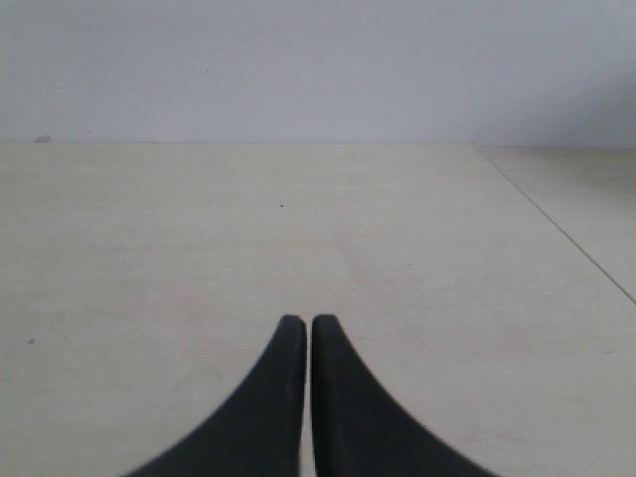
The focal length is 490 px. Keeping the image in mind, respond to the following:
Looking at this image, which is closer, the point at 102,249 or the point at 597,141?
the point at 102,249

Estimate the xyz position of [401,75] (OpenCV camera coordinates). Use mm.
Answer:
(102, -172, 590)

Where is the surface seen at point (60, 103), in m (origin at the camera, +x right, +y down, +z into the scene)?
(-0.293, -0.131, 0.565)

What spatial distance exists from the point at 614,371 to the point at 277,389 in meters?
0.32

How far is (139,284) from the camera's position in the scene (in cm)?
37.6

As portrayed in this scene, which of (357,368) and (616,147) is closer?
(357,368)

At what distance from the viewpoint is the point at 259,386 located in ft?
0.27

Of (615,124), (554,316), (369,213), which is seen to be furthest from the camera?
(615,124)

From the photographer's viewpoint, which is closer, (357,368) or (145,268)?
(357,368)

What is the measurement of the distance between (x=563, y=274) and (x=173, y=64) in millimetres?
449

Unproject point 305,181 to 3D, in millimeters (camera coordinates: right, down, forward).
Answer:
(-12, -40, 536)

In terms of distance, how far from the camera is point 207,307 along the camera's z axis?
35.6cm

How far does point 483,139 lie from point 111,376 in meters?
0.53

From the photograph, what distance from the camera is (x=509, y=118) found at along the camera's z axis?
634mm

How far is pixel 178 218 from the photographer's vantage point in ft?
1.51

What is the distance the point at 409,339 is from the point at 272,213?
196 millimetres

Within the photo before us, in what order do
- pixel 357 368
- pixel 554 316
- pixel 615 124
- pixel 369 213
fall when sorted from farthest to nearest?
pixel 615 124, pixel 369 213, pixel 554 316, pixel 357 368

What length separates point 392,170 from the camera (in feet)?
1.86

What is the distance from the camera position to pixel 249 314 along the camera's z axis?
1.152 ft

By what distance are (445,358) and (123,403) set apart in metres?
0.20

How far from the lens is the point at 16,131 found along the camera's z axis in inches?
22.81

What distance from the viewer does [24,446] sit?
26.0cm

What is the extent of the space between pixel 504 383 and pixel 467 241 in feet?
0.52
